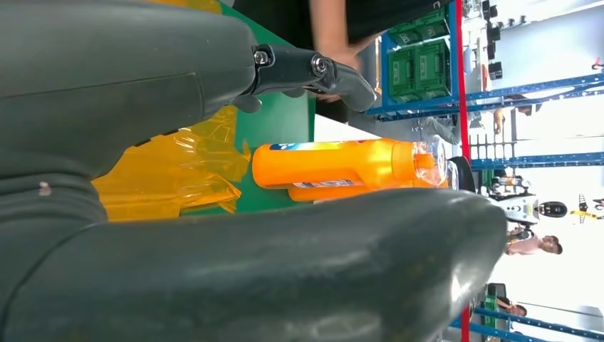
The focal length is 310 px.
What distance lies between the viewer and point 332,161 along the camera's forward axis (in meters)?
0.46

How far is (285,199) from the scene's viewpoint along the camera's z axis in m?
0.62
